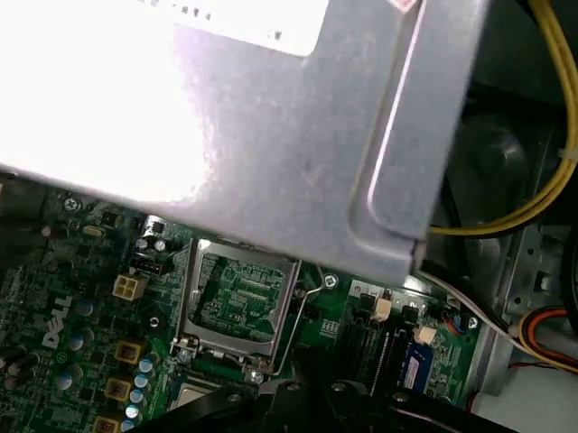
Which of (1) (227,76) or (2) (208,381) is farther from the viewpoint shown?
(2) (208,381)

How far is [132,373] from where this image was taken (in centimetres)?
17.3

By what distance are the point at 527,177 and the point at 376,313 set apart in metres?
0.12

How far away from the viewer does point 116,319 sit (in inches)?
6.94

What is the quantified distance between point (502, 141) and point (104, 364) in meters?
0.24

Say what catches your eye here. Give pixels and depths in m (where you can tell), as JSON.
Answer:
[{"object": "white label", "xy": [280, 16], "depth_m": 0.036}, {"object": "cpu", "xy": [195, 397]}]

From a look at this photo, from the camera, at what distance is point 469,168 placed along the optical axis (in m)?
0.19

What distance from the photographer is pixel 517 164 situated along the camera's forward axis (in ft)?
0.63

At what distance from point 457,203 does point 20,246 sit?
0.21 meters

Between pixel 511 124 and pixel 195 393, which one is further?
pixel 511 124

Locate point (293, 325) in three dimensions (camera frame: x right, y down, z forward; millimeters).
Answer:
(2, 51, 175)

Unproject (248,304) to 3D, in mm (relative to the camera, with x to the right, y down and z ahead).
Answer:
(-20, 42, 177)

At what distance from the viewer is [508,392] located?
0.19 meters

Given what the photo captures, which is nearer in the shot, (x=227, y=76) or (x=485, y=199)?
(x=227, y=76)

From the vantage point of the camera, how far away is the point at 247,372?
0.17 metres

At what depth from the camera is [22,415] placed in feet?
0.57

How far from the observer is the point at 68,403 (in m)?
0.17

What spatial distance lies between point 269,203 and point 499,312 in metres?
0.19
